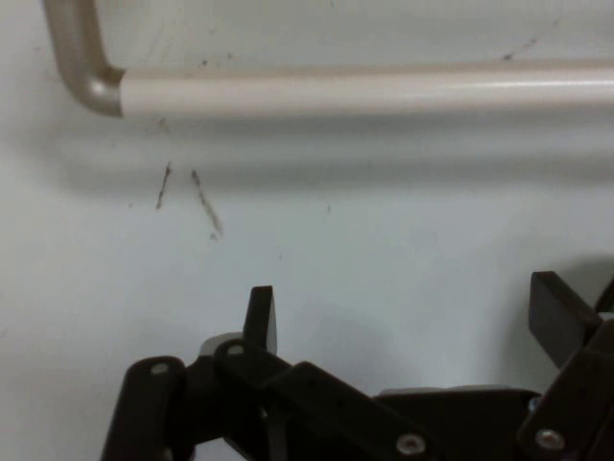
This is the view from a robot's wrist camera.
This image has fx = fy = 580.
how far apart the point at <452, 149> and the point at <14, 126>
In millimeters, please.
It comes to 250 millimeters.
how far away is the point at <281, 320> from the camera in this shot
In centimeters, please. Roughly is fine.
29 centimeters, roughly.
